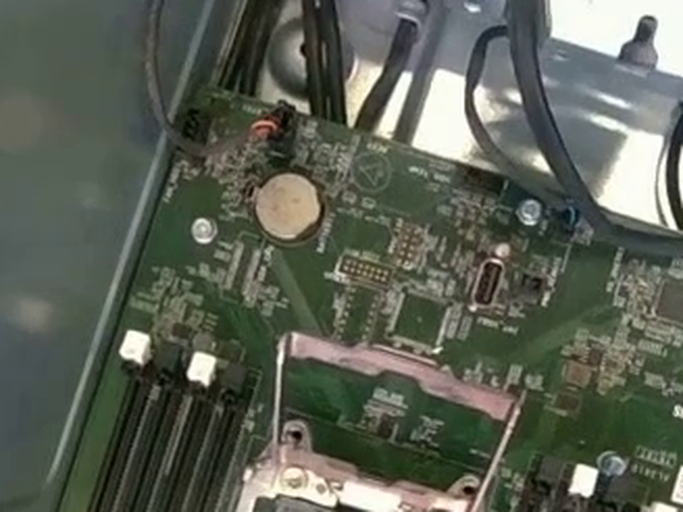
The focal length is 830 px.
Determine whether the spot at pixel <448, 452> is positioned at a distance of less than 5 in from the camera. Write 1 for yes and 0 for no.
0

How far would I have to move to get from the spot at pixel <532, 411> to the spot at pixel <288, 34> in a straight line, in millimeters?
Roughly 147 mm.

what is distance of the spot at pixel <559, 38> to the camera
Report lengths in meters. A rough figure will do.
Roughly 0.18 m from the viewpoint.

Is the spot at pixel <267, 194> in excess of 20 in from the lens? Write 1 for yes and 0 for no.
0

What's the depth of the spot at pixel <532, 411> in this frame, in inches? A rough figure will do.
Somewhere near 10 in.

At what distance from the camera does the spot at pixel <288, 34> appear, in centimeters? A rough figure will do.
Roughly 29 cm from the viewpoint.

